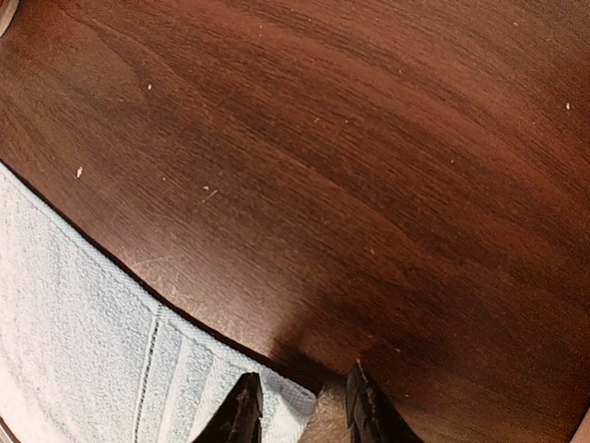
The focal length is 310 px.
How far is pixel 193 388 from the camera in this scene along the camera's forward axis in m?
0.109

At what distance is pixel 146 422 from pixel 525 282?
0.171 metres

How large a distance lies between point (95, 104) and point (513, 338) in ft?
0.616

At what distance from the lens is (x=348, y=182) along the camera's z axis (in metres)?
0.090

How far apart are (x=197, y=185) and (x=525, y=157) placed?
0.348 ft

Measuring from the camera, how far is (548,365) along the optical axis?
0.076 metres

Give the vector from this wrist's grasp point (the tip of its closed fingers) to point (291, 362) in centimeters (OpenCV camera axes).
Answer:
(-0.4, -0.7, 0.6)

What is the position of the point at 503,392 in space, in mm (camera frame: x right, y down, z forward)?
(71, 60, 80)

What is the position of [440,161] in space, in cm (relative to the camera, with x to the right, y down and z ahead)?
(4.0, -1.7, 8.3)

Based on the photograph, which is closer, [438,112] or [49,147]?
[438,112]

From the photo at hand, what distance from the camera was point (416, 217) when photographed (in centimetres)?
8.6

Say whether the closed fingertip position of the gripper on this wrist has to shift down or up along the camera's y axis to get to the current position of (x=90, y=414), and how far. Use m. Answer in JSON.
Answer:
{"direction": "down", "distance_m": 0.061}

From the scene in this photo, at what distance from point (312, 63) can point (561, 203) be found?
90 millimetres

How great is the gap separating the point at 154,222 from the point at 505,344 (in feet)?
0.425

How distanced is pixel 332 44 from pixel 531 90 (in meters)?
0.065

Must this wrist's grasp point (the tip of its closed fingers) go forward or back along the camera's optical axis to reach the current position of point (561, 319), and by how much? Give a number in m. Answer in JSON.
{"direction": "back", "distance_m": 0.018}

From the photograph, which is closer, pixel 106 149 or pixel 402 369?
pixel 402 369

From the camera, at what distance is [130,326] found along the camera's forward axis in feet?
0.375

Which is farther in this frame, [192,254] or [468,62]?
[192,254]

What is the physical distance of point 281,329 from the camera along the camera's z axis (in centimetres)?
9.8

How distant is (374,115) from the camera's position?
0.086m

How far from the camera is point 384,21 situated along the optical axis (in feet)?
0.272

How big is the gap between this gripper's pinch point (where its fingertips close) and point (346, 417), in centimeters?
2.2

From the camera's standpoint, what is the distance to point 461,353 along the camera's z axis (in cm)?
8.4

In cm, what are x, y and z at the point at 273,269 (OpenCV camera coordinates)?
(-0.8, 1.5, 9.7)
